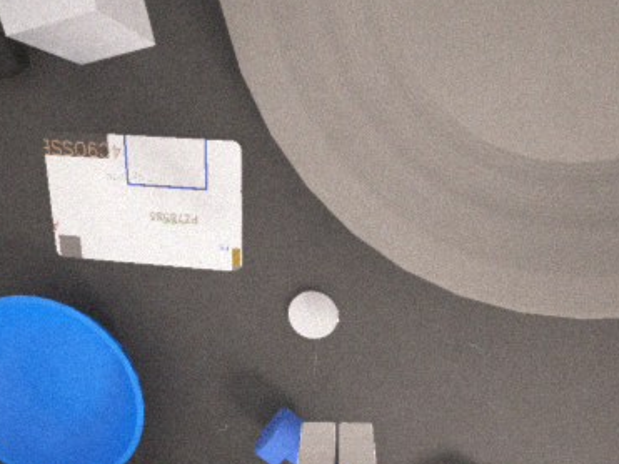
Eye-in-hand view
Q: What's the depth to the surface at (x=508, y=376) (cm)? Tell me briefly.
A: Roughly 15.7 cm from the viewpoint.
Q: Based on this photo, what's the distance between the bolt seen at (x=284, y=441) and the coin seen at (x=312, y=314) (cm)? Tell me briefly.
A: Close to 5.5 cm.
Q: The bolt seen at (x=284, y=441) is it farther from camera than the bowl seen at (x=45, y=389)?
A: no
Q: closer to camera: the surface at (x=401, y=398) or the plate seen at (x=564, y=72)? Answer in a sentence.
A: The closer one is the plate seen at (x=564, y=72).
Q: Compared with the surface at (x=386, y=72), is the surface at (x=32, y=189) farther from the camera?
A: yes
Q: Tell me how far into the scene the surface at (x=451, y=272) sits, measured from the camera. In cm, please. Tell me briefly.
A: 13.3 cm, roughly.
